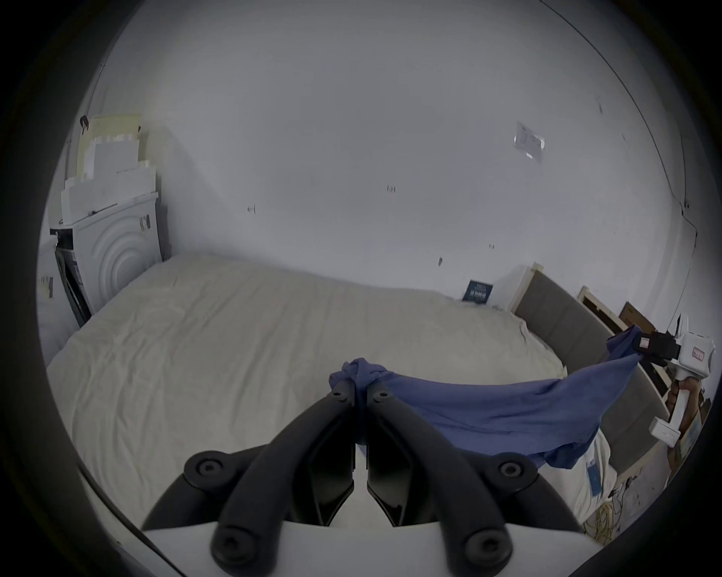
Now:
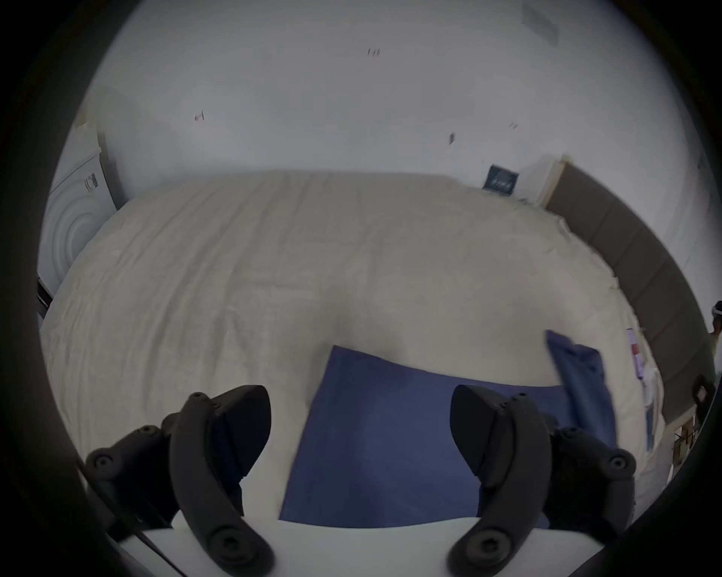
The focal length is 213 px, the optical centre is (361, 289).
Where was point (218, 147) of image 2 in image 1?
[262, 241]
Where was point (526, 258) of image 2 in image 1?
[477, 362]
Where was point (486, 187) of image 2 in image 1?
[465, 299]
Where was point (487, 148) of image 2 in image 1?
[468, 265]
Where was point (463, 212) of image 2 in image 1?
[437, 327]
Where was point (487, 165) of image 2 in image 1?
[467, 280]
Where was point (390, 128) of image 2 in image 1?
[394, 254]
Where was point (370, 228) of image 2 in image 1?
[372, 342]
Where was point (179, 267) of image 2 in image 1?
[248, 347]
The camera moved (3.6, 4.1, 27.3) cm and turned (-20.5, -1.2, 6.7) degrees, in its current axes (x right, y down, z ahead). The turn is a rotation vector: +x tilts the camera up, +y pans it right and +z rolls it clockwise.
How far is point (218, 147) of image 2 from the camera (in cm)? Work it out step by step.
Match in image 1: (262, 241)
Lens distortion: too large to triangulate
Depth by eye ≈ 58.2 cm
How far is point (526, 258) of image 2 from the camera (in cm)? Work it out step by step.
Match in image 1: (477, 362)
Lens distortion: too large to triangulate
Depth by eye ≈ 41.8 cm
